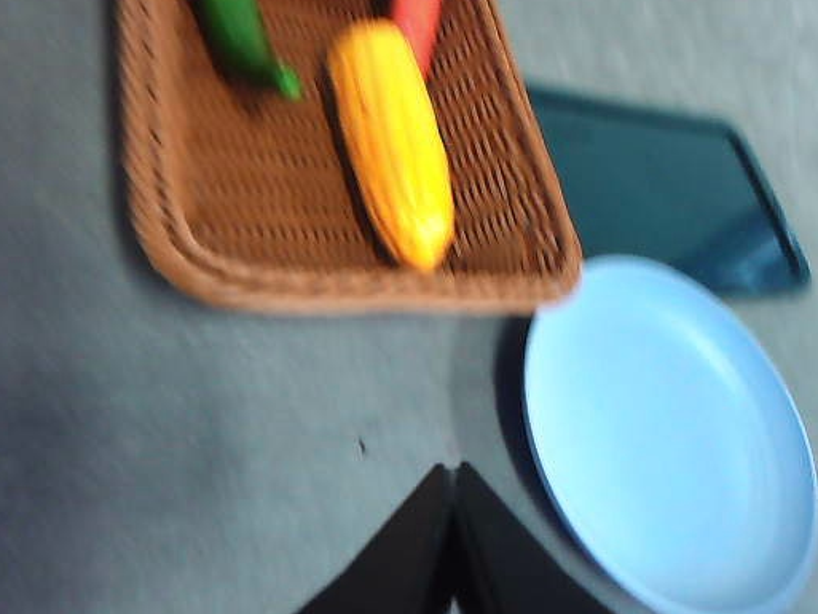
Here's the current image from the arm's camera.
### Is the light-blue plate seen at (668,439) positioned on the right or on the left of the green pepper seen at (232,3), as seen in the image?
right

### Which direction, right or left, takes the gripper farther from the flat black tray seen at (657,187)?
left

### Find the corn seen at (389,144) in the image. Is the green pepper seen at (232,3) to the right or left of it?
left

### Using the flat black tray seen at (657,187) as the baseline, is the green pepper seen at (232,3) closer to the camera or farther from it?
closer

